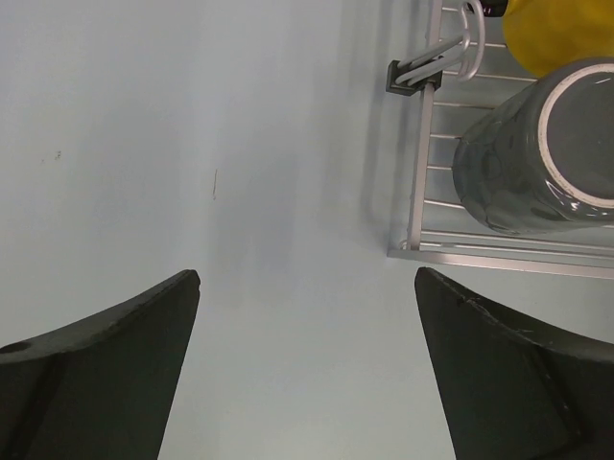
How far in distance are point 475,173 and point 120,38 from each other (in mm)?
312

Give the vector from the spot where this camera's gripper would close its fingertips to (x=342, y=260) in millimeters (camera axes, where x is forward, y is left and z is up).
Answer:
(165, -29, -5)

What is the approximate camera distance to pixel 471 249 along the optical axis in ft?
1.023

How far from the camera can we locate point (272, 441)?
1.024 feet

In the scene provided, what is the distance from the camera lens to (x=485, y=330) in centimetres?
8.6

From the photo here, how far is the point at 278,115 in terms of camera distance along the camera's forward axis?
31.7 centimetres

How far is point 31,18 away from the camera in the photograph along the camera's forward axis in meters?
0.324

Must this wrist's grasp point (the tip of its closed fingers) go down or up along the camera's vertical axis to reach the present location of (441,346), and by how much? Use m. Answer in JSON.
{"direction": "down", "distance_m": 0.018}

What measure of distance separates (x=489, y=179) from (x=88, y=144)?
0.317 metres

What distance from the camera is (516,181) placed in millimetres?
196

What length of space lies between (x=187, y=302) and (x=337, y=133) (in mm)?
219

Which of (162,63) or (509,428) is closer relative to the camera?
(509,428)

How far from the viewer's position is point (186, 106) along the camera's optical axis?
31.9 centimetres

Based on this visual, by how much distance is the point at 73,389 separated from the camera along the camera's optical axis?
7.5cm

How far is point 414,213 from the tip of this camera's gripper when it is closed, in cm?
12.4

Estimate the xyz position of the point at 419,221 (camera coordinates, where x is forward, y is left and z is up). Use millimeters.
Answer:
(246, -72, 7)

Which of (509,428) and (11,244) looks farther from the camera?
(11,244)

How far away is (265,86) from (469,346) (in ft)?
0.924

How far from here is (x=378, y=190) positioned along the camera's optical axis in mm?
314

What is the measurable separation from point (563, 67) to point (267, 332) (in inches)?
10.48

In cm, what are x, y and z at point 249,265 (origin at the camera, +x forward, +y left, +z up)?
(31.5, 5.1, -2.8)

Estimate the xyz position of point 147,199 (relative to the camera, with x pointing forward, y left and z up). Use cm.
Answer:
(31.8, 13.9, 2.8)

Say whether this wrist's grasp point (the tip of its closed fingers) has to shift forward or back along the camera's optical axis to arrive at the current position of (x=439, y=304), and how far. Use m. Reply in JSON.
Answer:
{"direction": "back", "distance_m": 0.031}

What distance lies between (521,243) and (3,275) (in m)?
0.441

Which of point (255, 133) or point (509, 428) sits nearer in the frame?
point (509, 428)
